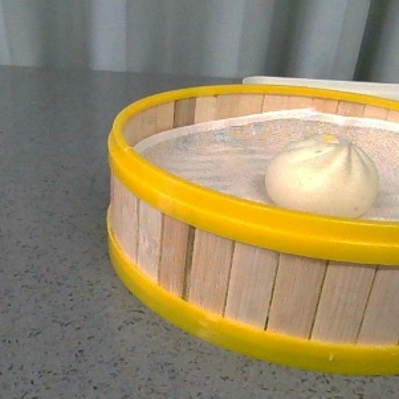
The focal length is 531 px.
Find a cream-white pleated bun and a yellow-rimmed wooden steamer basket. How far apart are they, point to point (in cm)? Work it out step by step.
Cream-white pleated bun: pixel (324, 174), depth ≈ 26.2 cm
Yellow-rimmed wooden steamer basket: pixel (312, 289), depth ≈ 19.9 cm
Gap in the image plane ≈ 6.1 cm
Depth gap = 26.2 - 19.9 = 6.3 cm
Total distance = √(gap in the image plane² + depth gap²) = √(6.1² + 6.3²) = 8.8 cm
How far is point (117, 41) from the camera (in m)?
0.703
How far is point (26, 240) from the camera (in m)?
0.299
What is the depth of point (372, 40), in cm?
71.5
